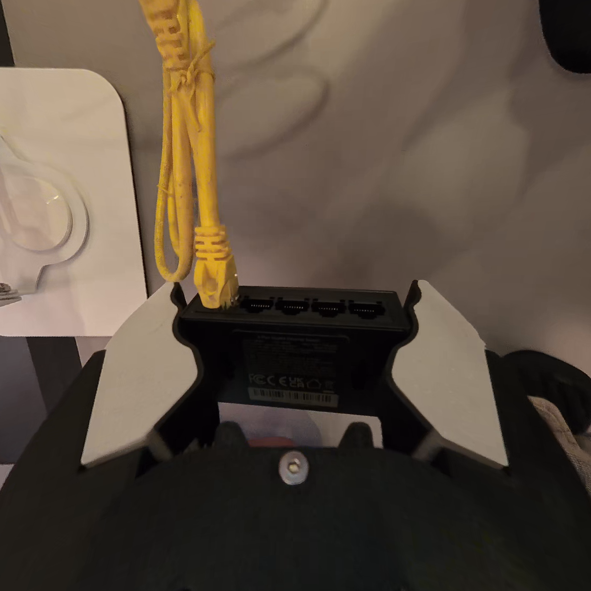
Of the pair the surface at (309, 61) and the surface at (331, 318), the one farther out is the surface at (309, 61).
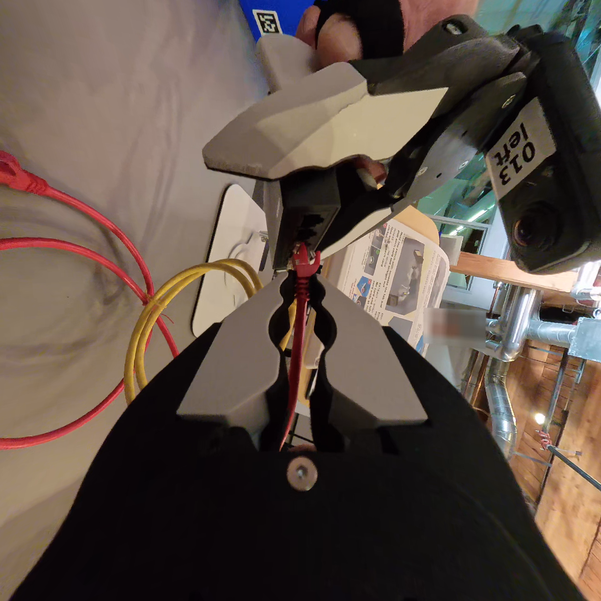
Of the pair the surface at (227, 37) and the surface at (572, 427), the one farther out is the surface at (572, 427).
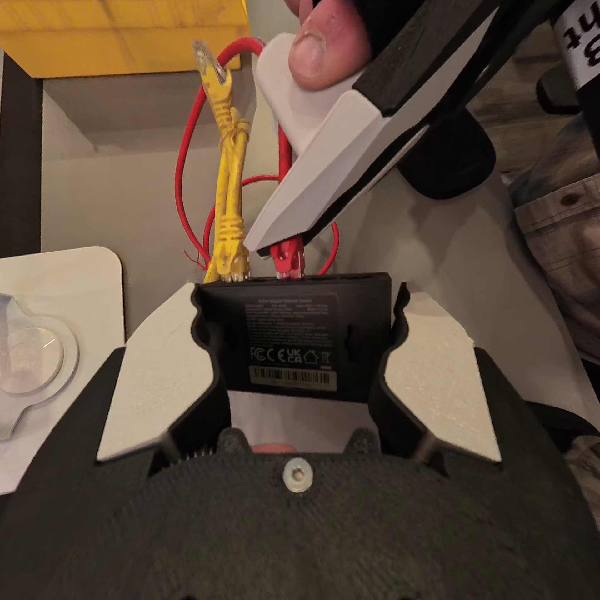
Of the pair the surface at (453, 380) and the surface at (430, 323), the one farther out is the surface at (430, 323).
